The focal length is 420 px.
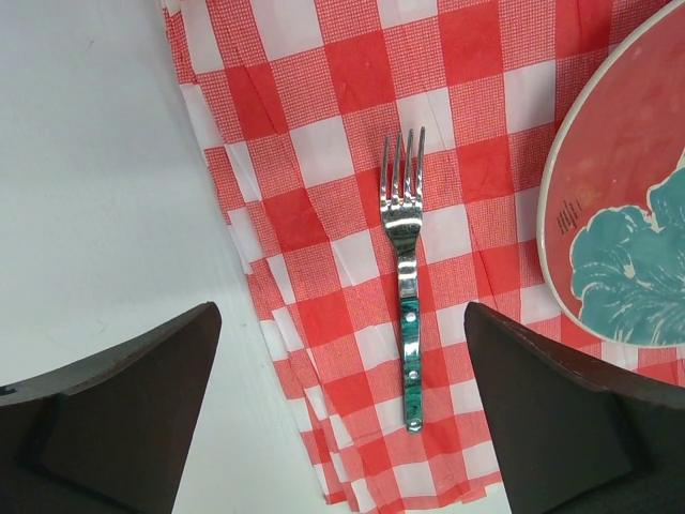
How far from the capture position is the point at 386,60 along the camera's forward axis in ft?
0.660

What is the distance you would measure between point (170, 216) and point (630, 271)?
27.6 centimetres

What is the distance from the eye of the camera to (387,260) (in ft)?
0.809

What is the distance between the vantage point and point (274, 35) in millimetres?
189

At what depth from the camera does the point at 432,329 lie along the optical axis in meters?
0.269

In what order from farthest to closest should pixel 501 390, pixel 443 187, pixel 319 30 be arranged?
pixel 443 187, pixel 319 30, pixel 501 390

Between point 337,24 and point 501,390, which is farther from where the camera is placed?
point 337,24

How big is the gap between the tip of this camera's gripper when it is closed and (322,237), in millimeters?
91

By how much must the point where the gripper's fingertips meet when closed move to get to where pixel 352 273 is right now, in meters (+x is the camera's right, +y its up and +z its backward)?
(0.006, 0.011, -0.096)

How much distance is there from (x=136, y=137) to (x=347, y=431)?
0.225 meters

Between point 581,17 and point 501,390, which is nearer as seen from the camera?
point 501,390

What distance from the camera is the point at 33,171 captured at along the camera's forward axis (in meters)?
0.208

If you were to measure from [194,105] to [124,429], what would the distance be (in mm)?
154

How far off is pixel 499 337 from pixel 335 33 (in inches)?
6.13

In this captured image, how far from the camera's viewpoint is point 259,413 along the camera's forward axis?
0.932ft

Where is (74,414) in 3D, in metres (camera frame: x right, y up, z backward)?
(-0.047, -0.026, -0.072)

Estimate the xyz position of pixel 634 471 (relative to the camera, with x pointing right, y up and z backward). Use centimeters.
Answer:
(4.4, -3.1, -6.3)

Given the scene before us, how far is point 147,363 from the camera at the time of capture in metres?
0.097

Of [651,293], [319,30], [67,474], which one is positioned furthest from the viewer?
[651,293]

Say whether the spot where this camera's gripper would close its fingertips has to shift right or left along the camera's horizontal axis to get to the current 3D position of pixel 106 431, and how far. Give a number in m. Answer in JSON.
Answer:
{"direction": "left", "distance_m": 0.045}

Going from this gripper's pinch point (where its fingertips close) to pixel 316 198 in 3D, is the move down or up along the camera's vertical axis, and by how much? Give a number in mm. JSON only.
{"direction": "up", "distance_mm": 52}

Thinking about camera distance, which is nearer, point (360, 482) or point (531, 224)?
point (531, 224)

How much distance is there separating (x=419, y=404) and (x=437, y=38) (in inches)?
8.74

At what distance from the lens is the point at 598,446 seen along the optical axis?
71 mm

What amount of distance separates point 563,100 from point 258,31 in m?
0.158

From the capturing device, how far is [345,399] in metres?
0.282

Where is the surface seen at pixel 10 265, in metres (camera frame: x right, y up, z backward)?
(-0.182, -0.001, -0.225)
